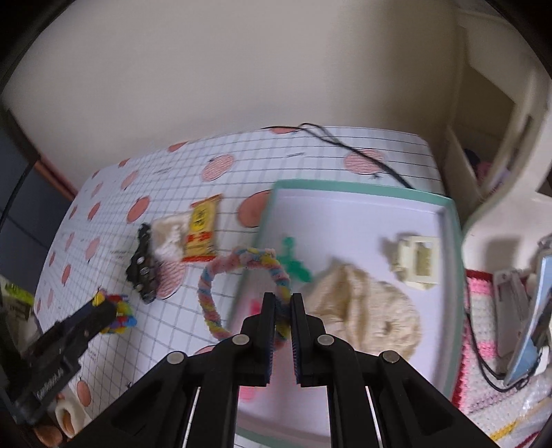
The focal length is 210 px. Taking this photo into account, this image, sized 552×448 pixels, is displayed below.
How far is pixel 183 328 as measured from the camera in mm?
234

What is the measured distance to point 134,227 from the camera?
1.166 feet

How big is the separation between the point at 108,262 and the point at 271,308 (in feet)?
1.367

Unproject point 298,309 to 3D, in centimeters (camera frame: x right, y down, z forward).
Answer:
(0.9, 3.4, 10.3)

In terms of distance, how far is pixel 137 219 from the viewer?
1.196ft

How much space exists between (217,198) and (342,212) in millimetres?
176

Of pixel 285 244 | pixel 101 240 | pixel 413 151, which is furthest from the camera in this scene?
pixel 101 240

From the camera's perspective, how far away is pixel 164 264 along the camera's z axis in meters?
0.289

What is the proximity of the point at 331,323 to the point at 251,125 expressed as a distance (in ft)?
1.558

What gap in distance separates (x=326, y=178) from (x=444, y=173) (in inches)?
12.89

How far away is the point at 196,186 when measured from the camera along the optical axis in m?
0.356

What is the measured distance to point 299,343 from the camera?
0.079 metres

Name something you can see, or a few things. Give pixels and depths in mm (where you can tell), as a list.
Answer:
- mint-edged tray (362,187): 238 mm
- green clip (293,264): 221 mm
- cream scrunchie (365,309): 159 mm
- pastel braided ring (242,260)
- black cable (362,151)
- pink clip (255,307)

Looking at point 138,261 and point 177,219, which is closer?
point 138,261

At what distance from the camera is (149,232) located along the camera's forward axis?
297mm

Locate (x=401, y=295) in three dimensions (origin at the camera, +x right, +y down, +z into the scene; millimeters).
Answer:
(112, 48, 169)

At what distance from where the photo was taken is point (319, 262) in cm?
23.1

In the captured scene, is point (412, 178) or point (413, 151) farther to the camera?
point (413, 151)
